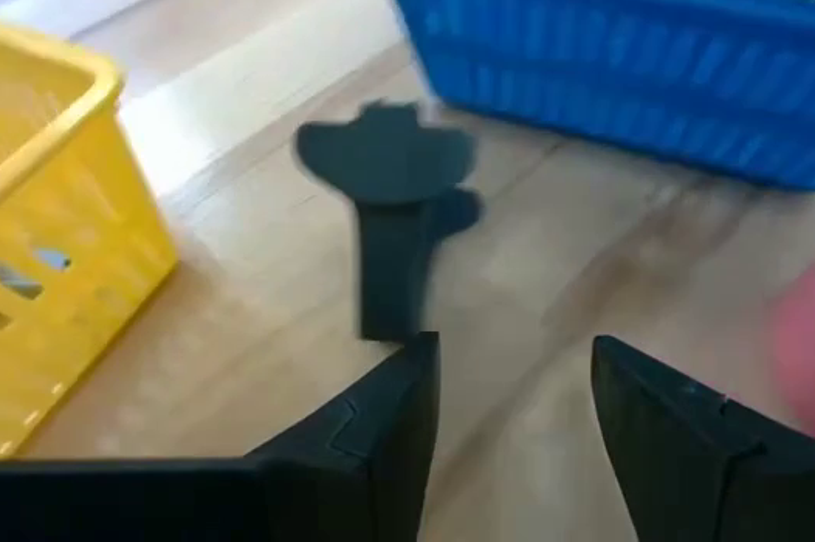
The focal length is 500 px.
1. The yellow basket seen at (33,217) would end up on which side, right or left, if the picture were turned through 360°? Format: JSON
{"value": "left"}
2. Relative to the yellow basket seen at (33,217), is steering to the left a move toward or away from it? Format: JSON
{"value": "toward"}
